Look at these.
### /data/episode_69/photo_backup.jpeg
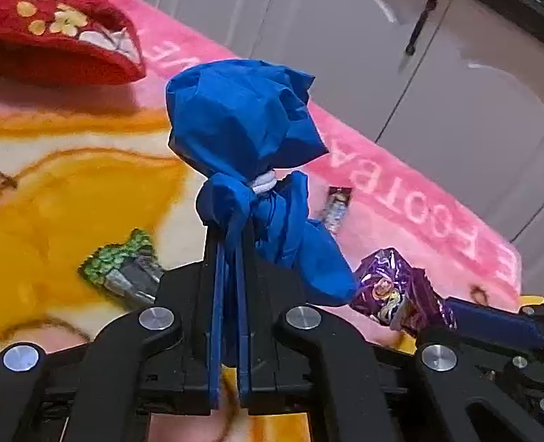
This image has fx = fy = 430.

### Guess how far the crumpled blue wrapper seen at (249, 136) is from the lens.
Roughly 111 mm

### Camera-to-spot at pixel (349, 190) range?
Roughly 365 mm

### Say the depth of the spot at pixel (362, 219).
Roughly 369 mm

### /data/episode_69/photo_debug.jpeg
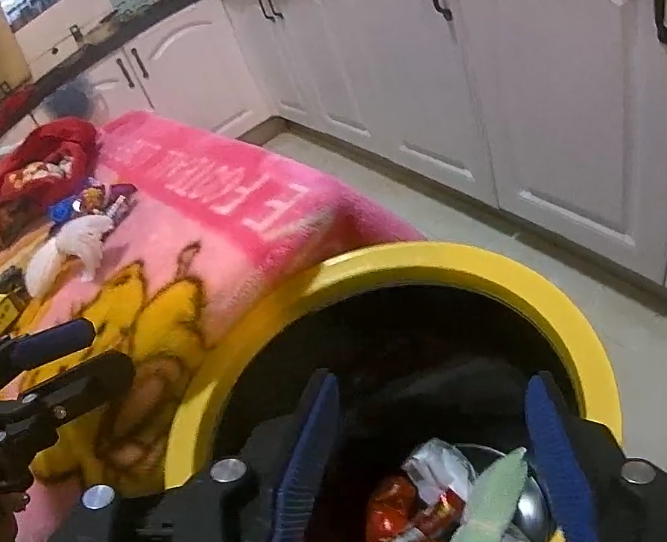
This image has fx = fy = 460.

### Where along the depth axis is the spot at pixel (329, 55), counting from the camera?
Roughly 1129 mm

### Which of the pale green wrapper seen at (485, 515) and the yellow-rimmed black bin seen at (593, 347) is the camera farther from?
The pale green wrapper

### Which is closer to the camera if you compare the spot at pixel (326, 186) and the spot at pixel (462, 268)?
The spot at pixel (462, 268)

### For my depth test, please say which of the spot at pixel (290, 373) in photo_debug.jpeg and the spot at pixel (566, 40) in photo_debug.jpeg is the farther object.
The spot at pixel (566, 40) in photo_debug.jpeg

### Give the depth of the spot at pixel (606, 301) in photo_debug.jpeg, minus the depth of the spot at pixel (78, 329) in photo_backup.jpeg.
521 mm

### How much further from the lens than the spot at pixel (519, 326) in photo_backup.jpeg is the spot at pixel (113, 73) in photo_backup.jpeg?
Roughly 141 mm

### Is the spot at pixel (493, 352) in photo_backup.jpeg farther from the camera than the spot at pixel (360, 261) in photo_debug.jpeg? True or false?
False

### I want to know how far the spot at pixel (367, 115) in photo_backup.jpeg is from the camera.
Roughly 943 mm

